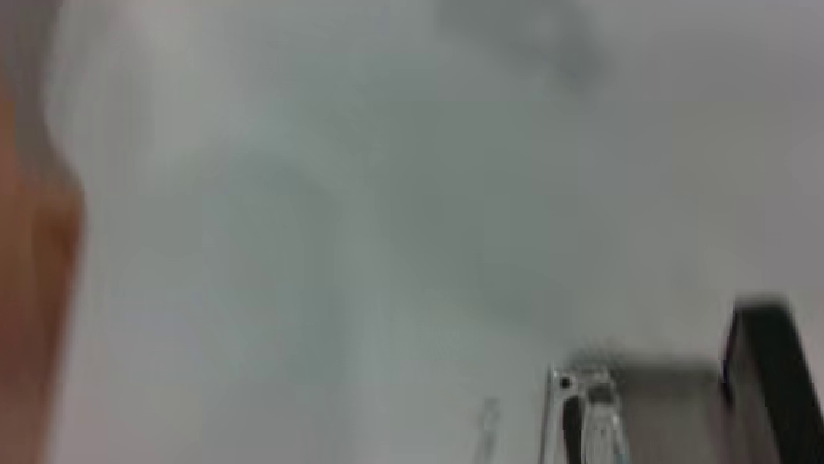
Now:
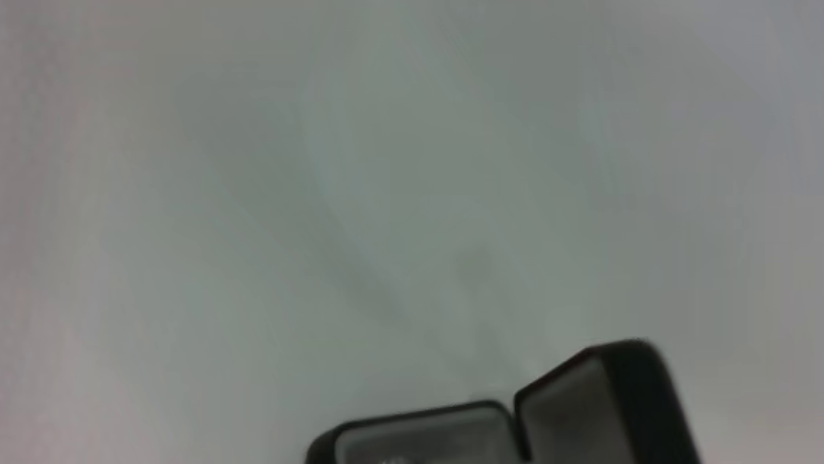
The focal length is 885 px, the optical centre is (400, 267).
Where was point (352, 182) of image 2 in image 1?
[544, 261]
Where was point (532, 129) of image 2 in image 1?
[684, 189]
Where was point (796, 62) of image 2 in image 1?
out of view
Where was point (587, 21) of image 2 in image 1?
[723, 91]
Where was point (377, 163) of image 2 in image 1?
[561, 244]
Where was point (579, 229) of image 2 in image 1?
[737, 255]
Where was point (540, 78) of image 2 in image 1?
[685, 149]
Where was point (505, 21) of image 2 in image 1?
[648, 115]
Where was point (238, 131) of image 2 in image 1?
[461, 247]
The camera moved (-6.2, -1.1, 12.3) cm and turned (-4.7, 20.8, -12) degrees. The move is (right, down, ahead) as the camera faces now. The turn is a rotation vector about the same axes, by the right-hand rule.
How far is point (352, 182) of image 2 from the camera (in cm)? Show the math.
Same point in image 1: (544, 261)
Lens distortion: small
Corrected for the turn = (544, 261) rotated by (4.7, -20.8, 12) degrees = (227, 184)
Shift in x = 227 - 352 = -125 px
Pixels from centre = 227 - 400 = -173 px
Depth = (focal length * move right - pixels from centre * move ahead) / shift = (885 * (-6.2) - (-173) * 12.3) / (-125) = (-5487 - (-2127.9)) / (-125) = -3359.1 / (-125) = 26.9 cm
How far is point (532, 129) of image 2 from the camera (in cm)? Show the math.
Same point in image 1: (684, 189)
Lens distortion: small
Corrected for the turn = (684, 189) rotated by (4.7, -20.8, 12) degrees = (373, 146)
Shift in x = 373 - 532 = -159 px
Pixels from centre = 373 - 400 = -27 px
Depth = (focal length * move right - pixels from centre * move ahead) / shift = (885 * (-6.2) - (-27) * 12.3) / (-159) = (-5487 - (-332.1)) / (-159) = -5154.9 / (-159) = 32.4 cm
